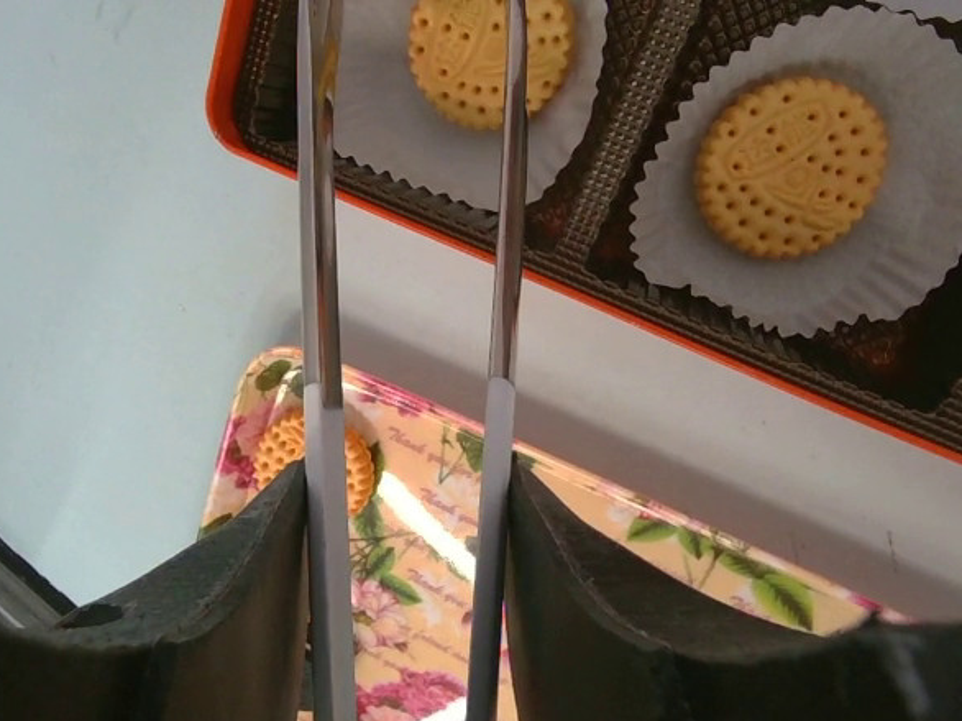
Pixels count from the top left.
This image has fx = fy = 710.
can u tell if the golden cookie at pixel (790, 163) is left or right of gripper The golden cookie at pixel (790, 163)? right.
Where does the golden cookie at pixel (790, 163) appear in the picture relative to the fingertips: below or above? In the picture, the golden cookie at pixel (790, 163) is above the fingertips.
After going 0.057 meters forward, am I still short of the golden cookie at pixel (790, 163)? Yes.
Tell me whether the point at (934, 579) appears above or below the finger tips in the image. The point at (934, 579) appears below the finger tips in the image.
